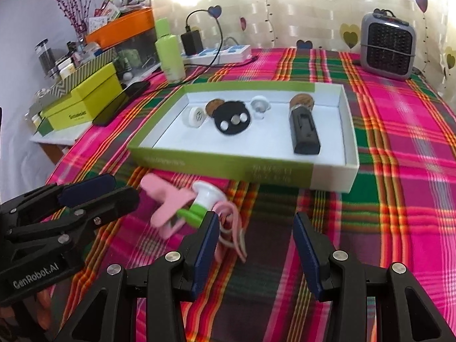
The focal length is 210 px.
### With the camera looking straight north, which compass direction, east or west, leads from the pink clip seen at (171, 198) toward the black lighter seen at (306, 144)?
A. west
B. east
B. east

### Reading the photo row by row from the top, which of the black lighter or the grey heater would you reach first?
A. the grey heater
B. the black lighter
A. the grey heater

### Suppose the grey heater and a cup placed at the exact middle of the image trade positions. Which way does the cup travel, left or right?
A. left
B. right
B. right

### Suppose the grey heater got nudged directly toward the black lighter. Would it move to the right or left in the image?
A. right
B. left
B. left

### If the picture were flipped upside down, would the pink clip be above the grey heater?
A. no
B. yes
B. yes

